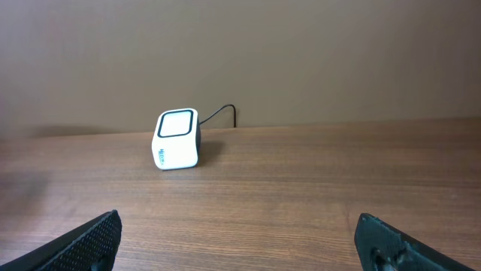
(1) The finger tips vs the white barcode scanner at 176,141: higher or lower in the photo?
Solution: Lower
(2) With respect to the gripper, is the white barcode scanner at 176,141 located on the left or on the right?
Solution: Left
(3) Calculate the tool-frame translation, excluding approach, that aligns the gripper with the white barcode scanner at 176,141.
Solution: Left: 12.4 centimeters and down: 14.0 centimeters
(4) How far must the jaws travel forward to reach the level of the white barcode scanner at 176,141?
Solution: ~35.8 centimeters
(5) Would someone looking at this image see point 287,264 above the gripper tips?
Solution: No
